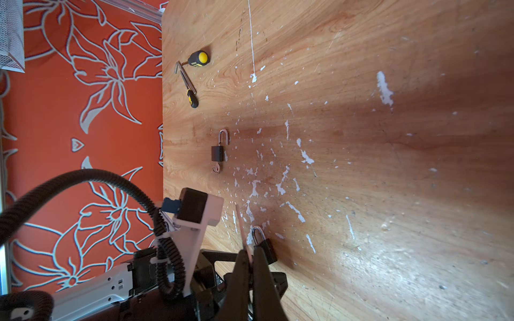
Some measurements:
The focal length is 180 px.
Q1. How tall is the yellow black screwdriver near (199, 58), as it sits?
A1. 0.027 meters

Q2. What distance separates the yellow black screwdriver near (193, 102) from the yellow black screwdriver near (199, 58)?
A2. 0.098 meters

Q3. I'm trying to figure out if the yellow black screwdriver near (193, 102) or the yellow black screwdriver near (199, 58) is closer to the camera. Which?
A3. the yellow black screwdriver near (199, 58)

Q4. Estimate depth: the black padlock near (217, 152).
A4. 0.346 meters

